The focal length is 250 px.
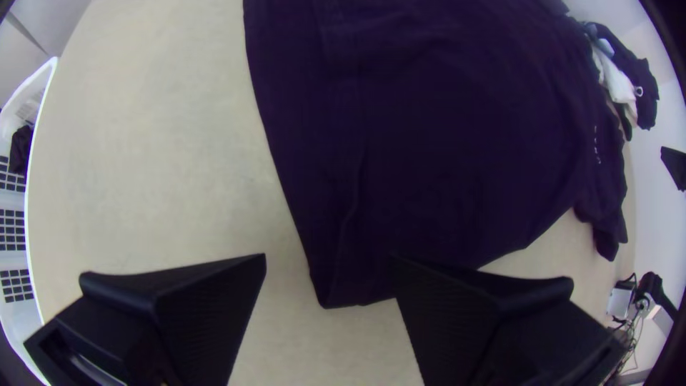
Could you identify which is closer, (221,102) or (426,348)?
(426,348)

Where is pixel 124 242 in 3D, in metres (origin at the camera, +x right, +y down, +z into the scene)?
(-0.149, 0.034, 0.136)

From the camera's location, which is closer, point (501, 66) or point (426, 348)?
point (426, 348)

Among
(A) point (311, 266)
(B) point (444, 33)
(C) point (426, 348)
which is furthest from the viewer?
(B) point (444, 33)

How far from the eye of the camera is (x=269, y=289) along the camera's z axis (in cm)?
14.4

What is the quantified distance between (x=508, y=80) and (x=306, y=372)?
0.307 metres

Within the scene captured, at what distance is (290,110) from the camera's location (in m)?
0.152

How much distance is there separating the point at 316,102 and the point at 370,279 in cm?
11.8

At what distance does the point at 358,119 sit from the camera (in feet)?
0.499

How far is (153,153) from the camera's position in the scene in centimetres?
14.3

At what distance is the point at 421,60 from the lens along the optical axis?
0.533ft

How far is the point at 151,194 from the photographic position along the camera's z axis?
141 millimetres

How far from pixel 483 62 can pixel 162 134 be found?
0.279 meters

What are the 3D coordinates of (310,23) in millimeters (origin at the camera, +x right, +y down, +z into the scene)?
(-12, -137, 158)

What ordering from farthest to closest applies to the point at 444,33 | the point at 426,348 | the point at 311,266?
the point at 444,33 → the point at 311,266 → the point at 426,348

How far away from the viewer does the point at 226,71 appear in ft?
0.501

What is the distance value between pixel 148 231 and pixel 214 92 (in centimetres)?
10.9

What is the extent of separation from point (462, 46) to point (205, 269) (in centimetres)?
25.1

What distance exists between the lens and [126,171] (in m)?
0.140

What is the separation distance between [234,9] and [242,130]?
0.123 metres

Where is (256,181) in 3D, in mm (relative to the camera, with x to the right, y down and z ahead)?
(-43, -10, 149)

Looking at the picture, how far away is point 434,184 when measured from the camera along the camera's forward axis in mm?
147

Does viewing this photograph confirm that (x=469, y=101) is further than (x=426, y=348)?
Yes
